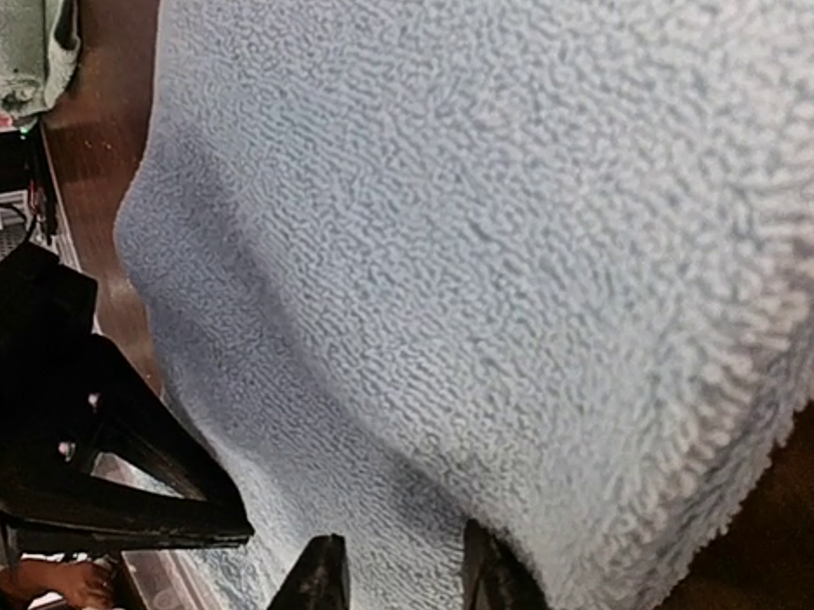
(1) Would a 0.023 metres advance of the TCP along its approach vector fall short of the towel located at <513, 211>? (yes/no)
Solution: No
(2) What planar move lines the claw up with the towel located at <513, 211>, no forward motion?
Solution: Right 0.013 metres and up 0.060 metres
